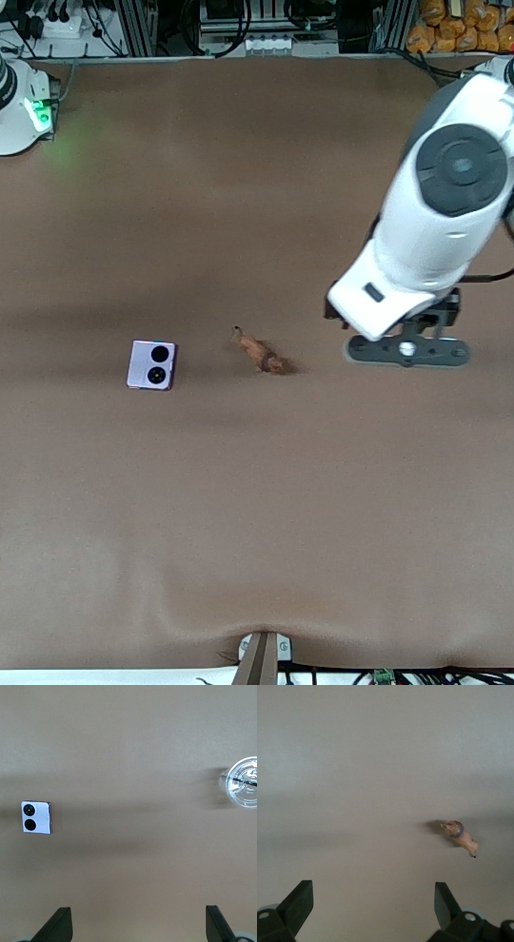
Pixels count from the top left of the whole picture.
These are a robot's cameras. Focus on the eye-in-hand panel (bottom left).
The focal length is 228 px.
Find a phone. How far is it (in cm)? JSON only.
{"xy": [36, 816], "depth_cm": 59.7}
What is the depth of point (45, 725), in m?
0.563
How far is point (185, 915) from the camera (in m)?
0.658
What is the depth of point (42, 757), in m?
0.581
